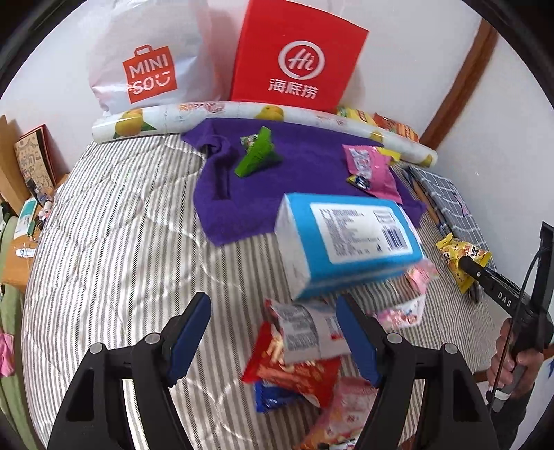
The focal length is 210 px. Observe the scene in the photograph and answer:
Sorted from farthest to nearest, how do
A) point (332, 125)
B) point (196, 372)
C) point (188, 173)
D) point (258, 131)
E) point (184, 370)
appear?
1. point (332, 125)
2. point (258, 131)
3. point (188, 173)
4. point (196, 372)
5. point (184, 370)

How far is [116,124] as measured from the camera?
24.4 centimetres

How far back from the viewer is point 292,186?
28.8cm

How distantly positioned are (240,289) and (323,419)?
0.14 meters

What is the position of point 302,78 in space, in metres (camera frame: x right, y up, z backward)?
(0.056, 0.304, -0.311)

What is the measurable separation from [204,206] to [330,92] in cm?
35.5

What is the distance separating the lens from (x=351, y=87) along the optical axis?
43.0 cm

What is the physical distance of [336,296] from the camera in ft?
0.71

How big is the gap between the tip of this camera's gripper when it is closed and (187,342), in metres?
0.07

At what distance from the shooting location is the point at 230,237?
0.22 meters

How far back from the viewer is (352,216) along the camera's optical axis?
20.1 centimetres

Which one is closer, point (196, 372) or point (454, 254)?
point (196, 372)

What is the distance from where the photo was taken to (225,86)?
0.34 m

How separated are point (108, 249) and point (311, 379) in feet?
0.76

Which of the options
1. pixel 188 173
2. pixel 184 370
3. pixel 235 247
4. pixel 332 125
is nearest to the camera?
pixel 184 370

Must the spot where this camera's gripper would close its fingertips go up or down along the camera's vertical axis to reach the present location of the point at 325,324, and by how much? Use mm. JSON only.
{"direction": "down", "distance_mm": 31}

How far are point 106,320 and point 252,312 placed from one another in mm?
144

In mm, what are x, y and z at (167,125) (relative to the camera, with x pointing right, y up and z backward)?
(-176, 191, -285)

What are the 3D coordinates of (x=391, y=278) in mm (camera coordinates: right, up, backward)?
(152, -50, -241)

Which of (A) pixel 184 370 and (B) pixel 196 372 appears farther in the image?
(B) pixel 196 372

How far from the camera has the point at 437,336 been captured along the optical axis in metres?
0.21

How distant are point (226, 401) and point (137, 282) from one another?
136mm

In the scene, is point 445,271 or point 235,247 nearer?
point 235,247

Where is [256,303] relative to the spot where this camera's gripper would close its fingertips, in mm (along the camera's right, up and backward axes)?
(-16, -24, -61)

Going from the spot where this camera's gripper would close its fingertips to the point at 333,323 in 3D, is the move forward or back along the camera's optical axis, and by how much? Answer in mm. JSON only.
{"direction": "forward", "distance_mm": 26}

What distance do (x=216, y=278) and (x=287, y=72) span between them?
36.8cm

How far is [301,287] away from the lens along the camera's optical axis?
6.90 inches
